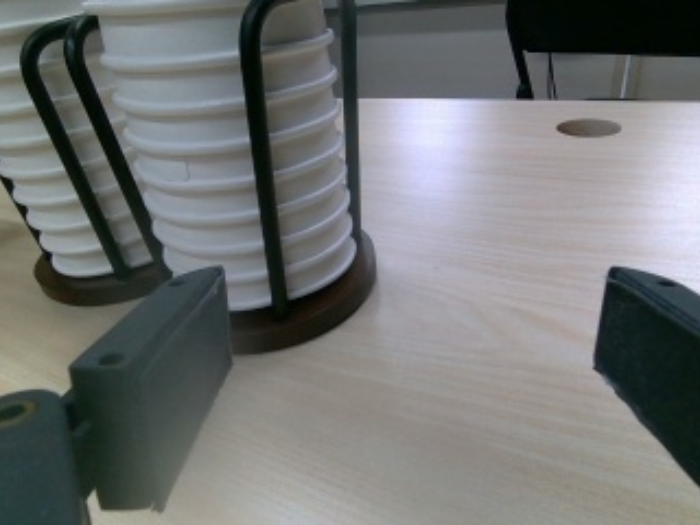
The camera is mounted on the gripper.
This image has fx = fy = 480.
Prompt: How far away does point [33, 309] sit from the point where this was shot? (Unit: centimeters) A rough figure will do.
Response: I'd say 26cm.

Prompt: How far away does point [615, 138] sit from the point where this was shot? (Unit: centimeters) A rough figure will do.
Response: I'd say 36cm.

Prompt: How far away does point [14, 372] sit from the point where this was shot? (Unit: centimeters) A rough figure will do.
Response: I'd say 21cm.

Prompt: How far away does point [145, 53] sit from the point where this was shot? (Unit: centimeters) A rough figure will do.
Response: I'd say 15cm.

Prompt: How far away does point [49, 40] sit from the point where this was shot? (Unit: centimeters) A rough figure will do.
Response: I'd say 19cm.

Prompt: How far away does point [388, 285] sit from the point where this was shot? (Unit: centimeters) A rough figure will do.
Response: I'd say 23cm.

